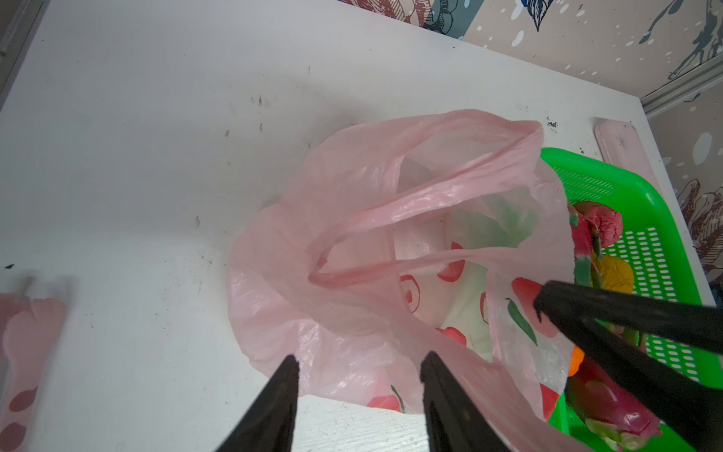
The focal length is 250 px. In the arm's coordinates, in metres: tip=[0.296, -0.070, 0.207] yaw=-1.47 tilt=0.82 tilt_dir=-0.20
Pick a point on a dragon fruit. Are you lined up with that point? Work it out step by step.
Dragon fruit: at (608, 408)
Going straight down, the gripper lands at: (302, 329)
Gap right in the picture ≈ 0.323 m
Gap up in the picture ≈ -0.081 m
Picture right, in the arm's axes = (cos(yaw), sin(yaw)) = (cos(-1.47), sin(-1.47)) = (0.101, -0.995)
Picture up, in the arm's axes = (-sin(yaw), cos(yaw)) = (0.995, 0.101)
Move = gap right * picture right + gap up * picture up = 0.323 * (0.101, -0.995) + (-0.081) * (0.995, 0.101) = (-0.048, -0.330) m
New position = tip + move = (0.296, -0.070) + (-0.048, -0.330) = (0.248, -0.400) m
Length of the move = sqrt((-0.048)^2 + (-0.330)^2) = 0.333 m
Lined up (within 0.02 m)? 0.333 >= 0.02, so no
